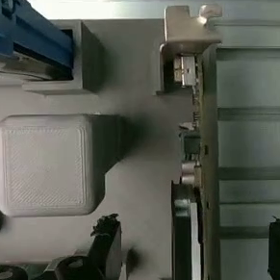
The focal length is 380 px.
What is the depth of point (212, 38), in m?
0.126
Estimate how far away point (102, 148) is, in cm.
11.8
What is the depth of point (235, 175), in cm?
25.3
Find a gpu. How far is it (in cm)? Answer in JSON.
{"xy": [194, 197], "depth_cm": 17.6}
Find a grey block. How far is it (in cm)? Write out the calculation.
Pixel: (49, 164)
Endpoints: (61, 115), (61, 216)
Size in the image = 216 - 115 = 101 px
True size ~ 2.9 cm
Distance from the camera = focal length * true size / size in the image = 380 * 2.9 / 101 = 10.9 cm
